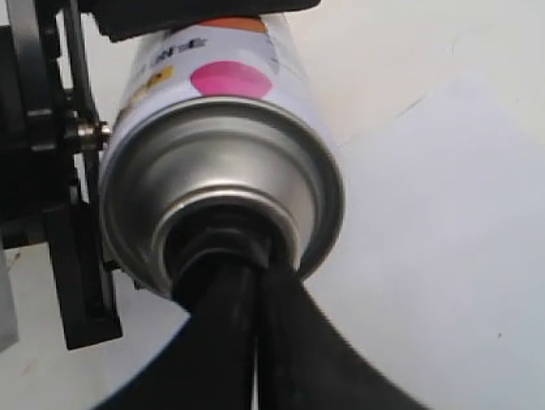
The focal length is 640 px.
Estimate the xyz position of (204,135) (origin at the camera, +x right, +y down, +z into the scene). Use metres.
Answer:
(-0.015, -0.015, 0.137)

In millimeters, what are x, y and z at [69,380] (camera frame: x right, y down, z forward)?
(-101, 87, 323)

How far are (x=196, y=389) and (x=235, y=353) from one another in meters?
0.011

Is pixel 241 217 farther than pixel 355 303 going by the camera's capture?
No

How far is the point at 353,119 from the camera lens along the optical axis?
335 mm

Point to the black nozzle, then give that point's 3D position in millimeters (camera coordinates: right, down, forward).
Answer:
[206,227], at (-13, 5, 129)

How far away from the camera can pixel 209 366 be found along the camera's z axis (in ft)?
0.265

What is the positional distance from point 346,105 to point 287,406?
281mm

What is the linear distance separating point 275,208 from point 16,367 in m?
0.259

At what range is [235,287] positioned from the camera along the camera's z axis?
105 mm

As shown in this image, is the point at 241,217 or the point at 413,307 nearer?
the point at 241,217

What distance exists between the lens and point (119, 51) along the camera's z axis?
0.437 meters

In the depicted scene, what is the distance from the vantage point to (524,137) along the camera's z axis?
0.293 meters

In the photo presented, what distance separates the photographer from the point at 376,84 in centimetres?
34.1

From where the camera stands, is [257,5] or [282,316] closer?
[282,316]

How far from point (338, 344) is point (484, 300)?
0.195 m

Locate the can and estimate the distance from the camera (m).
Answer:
(223, 157), 0.136 m

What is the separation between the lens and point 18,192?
167 mm

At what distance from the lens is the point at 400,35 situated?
0.350m
